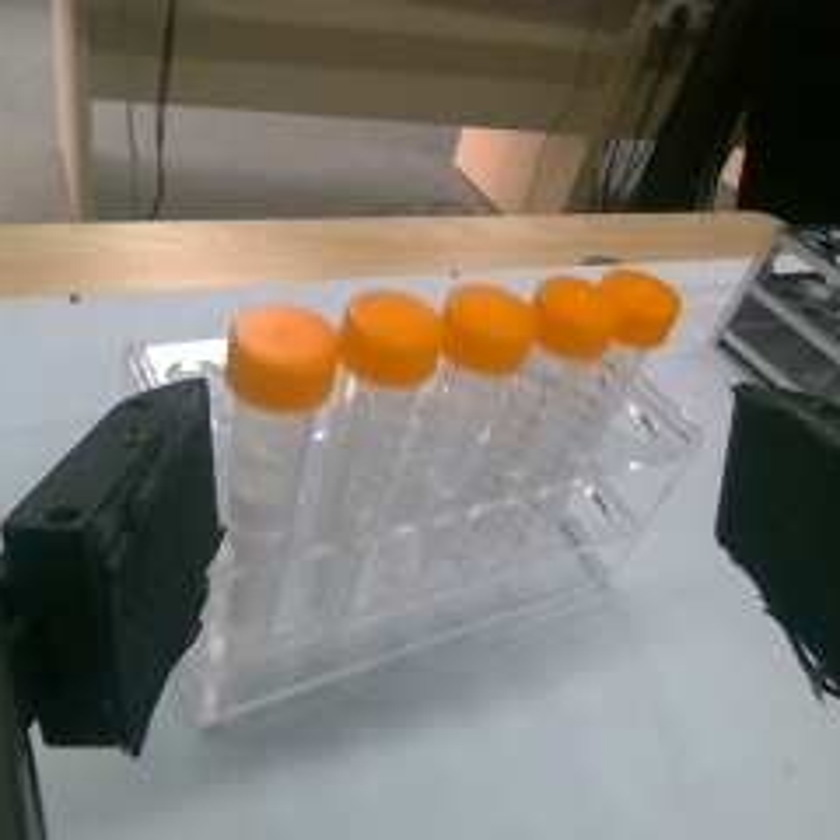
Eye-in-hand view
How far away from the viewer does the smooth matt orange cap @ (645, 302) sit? I'd estimate 18.5 cm.
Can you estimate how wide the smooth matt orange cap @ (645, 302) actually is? About 1.6 cm.
